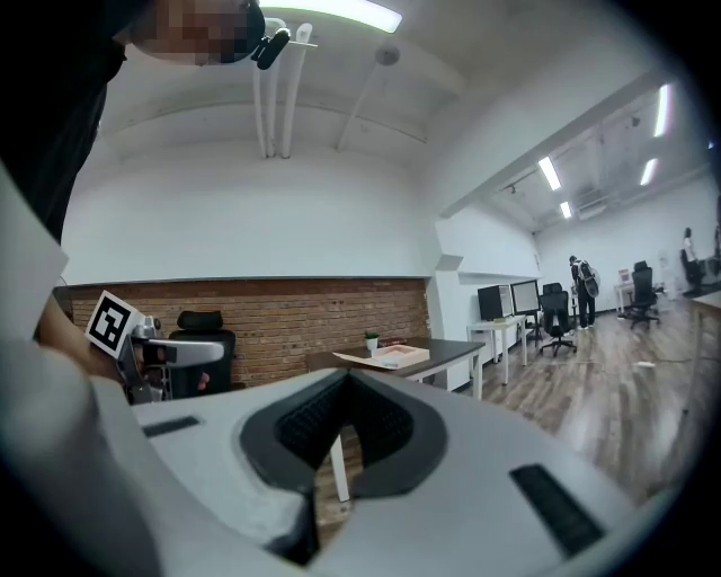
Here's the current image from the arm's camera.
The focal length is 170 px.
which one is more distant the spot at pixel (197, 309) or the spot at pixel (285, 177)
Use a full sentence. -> Of the spot at pixel (197, 309) and the spot at pixel (285, 177), the more distant from the viewpoint is the spot at pixel (285, 177).
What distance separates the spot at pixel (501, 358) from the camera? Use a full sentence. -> The depth of the spot at pixel (501, 358) is 2.19 metres.
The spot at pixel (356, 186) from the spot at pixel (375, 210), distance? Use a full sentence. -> distance from the spot at pixel (356, 186) to the spot at pixel (375, 210) is roughly 0.35 metres
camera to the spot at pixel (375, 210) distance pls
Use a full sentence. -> The spot at pixel (375, 210) is at a depth of 1.76 metres.
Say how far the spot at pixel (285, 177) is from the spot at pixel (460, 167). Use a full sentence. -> distance from the spot at pixel (285, 177) to the spot at pixel (460, 167) is roughly 1.82 metres
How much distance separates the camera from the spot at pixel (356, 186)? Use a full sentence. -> Seen from the camera, the spot at pixel (356, 186) lies at a depth of 1.74 metres.
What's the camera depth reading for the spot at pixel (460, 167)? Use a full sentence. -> The spot at pixel (460, 167) sits 1.40 metres from the camera.
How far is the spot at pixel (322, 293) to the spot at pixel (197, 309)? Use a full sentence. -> The estimated distance from the spot at pixel (197, 309) to the spot at pixel (322, 293) is 1.12 metres.
